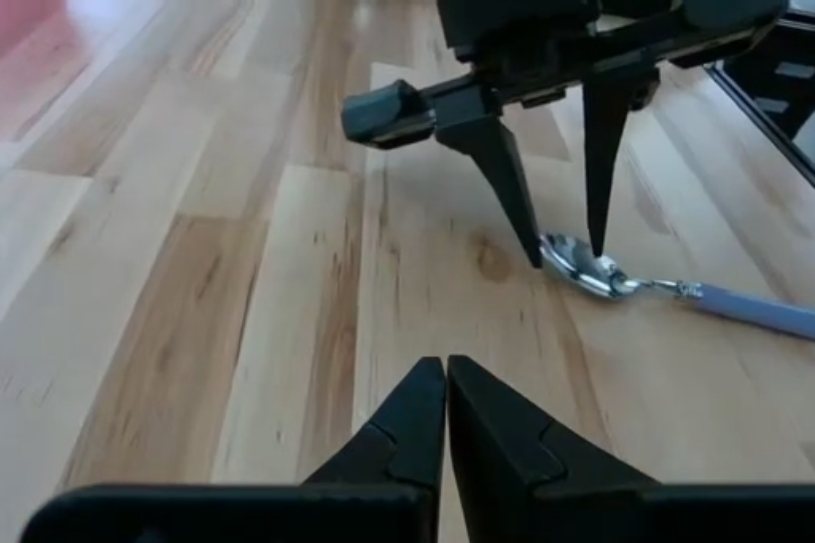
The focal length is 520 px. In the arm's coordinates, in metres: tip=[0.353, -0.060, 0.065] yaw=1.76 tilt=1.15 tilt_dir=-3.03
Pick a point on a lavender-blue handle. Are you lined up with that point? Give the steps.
Lavender-blue handle: at (799, 320)
Where the gripper would land if lowered straight down: (395, 522)
Offset right in the picture ~ 0.197 m
Offset up in the picture ~ 0.103 m
Picture right, in the arm's axes = (cos(yaw), sin(yaw)) = (cos(1.76), sin(1.76)) = (-0.188, 0.982)
Picture up, in the arm's axes = (-sin(yaw), cos(yaw)) = (-0.982, -0.188)
Move = offset right * picture right + offset up * picture up = 0.197 * (-0.188, 0.982) + 0.103 * (-0.982, -0.188) = (-0.138, 0.174) m
Target = tip + move = (0.353, -0.060) + (-0.138, 0.174) = (0.215, 0.114) m
Distance to move = sqrt((-0.138)**2 + 0.174**2) = 0.222 m
Lined up (within 0.02 m)? 0.222 >= 0.02, so no
